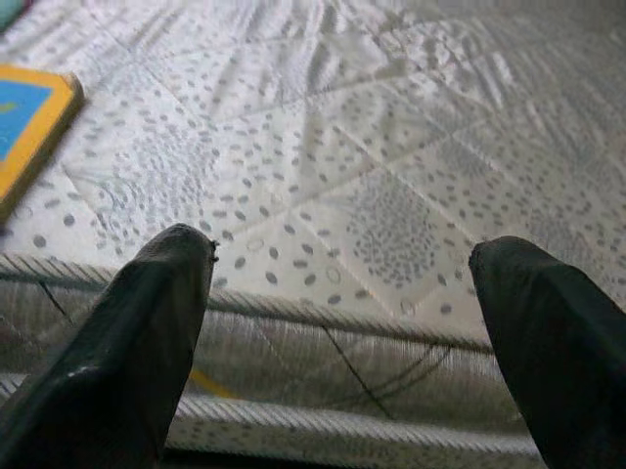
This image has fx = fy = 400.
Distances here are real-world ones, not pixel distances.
distance from the point at (284, 332) to the point at (237, 95): 0.21m.
camera range to the point at (350, 415): 0.23m.
farther item, the point at (57, 28) vs the point at (283, 284): The point at (57, 28).
spatial distance the point at (344, 366) to the point at (57, 28): 0.34m.
